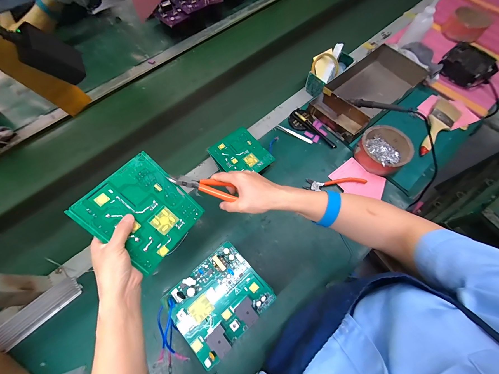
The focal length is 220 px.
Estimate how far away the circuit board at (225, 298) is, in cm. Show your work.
Endpoints: (183, 337), (256, 272)
Real size ≈ 14.2 cm
Apparent size = √((256 − 183)² + (337 − 272)²) = 98 px
Depth = focal length × real size ÷ apparent size = 220 × 14.2 ÷ 98 = 31.9 cm
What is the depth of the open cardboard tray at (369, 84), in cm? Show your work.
Endpoints: (325, 124), (405, 56)
Real size ≈ 30.8 cm
Apparent size = √((405 − 325)² + (124 − 56)²) = 105 px
Depth = focal length × real size ÷ apparent size = 220 × 30.8 ÷ 105 = 64.5 cm
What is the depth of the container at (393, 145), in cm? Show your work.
Endpoints: (353, 150), (414, 150)
Real size ≈ 15.8 cm
Apparent size = 414 − 353 = 61 px
Depth = focal length × real size ÷ apparent size = 220 × 15.8 ÷ 61 = 57.0 cm
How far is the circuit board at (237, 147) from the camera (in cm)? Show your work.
Endpoints: (219, 170), (260, 143)
Real size ≈ 12.3 cm
Apparent size = √((260 − 219)² + (170 − 143)²) = 49 px
Depth = focal length × real size ÷ apparent size = 220 × 12.3 ÷ 49 = 55.2 cm
